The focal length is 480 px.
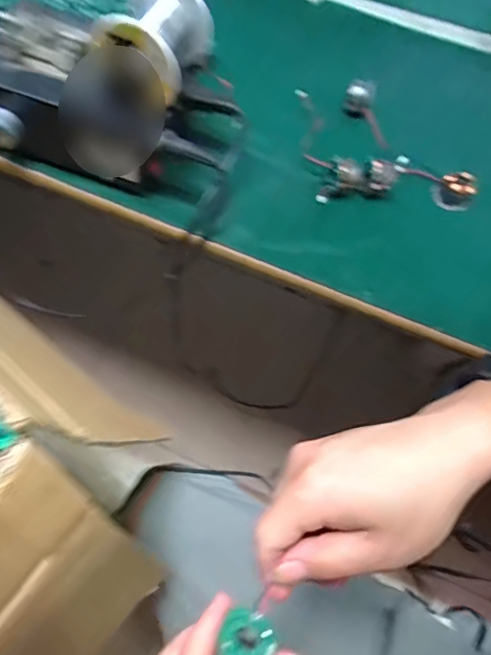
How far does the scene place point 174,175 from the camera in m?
0.432

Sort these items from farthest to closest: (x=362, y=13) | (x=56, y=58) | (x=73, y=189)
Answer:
1. (x=362, y=13)
2. (x=73, y=189)
3. (x=56, y=58)

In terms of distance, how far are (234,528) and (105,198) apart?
36.5 centimetres

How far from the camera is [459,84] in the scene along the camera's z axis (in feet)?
2.151

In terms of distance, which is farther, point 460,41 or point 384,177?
point 460,41

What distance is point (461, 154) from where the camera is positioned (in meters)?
0.760

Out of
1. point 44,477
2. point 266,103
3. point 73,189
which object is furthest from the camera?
point 266,103

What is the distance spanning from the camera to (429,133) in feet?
2.494

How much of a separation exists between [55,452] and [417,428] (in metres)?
0.216

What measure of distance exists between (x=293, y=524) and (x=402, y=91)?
657 mm

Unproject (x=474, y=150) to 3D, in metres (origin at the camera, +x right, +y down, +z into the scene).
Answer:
(0.341, -0.269, 0.753)

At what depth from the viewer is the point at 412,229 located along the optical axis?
18.33 inches

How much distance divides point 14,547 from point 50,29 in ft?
1.277

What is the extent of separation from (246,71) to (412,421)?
0.606m

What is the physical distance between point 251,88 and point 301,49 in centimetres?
10.1

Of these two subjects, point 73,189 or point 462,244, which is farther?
point 462,244

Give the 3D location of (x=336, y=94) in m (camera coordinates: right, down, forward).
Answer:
(0.128, -0.335, 0.696)

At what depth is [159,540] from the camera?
1.761ft

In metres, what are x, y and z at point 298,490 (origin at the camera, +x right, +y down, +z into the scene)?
(0.028, 0.088, 0.272)

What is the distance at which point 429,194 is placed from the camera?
453 millimetres

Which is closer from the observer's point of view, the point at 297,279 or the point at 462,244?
the point at 297,279

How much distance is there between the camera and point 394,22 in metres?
0.595

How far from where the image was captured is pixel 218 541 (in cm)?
52.2
